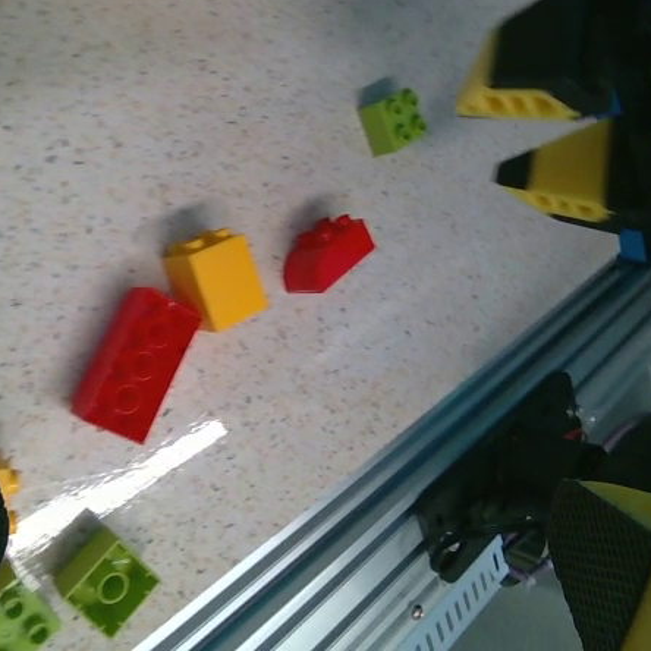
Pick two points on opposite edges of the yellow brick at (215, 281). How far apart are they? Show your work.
Real size ≈ 4.3 cm
Opposite edges: (198, 237), (232, 325)
Apparent size = √((232 − 198)² + (325 − 237)²) = 94 px
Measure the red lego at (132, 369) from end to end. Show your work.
Real size ≈ 6.3 cm
Opposite edges: (104, 427), (169, 298)
Apparent size = √((169 − 104)² + (427 − 298)²) = 144 px
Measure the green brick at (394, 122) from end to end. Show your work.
Real size ≈ 3.7 cm
Opposite edges: (366, 135), (418, 112)
Apparent size = √((418 − 366)² + (135 − 112)²) = 57 px
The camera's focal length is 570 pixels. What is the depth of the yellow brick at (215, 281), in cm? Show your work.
Depth = focal length × real size ÷ apparent size = 570 × 4.3 ÷ 94 = 26.1 cm
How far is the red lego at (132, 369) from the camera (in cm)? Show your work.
Depth = focal length × real size ÷ apparent size = 570 × 6.3 ÷ 144 = 24.9 cm
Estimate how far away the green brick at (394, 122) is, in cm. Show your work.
Depth = focal length × real size ÷ apparent size = 570 × 3.7 ÷ 57 = 37.0 cm
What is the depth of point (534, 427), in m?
0.444
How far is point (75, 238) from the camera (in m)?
0.257
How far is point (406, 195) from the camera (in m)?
0.378
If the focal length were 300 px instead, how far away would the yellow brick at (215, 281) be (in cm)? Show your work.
Depth = focal length × real size ÷ apparent size = 300 × 4.3 ÷ 94 = 13.7 cm
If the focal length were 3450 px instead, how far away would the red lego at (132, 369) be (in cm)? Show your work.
Depth = focal length × real size ÷ apparent size = 3450 × 6.3 ÷ 144 = 150.9 cm
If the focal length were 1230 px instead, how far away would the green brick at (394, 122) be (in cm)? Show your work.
Depth = focal length × real size ÷ apparent size = 1230 × 3.7 ÷ 57 = 79.8 cm
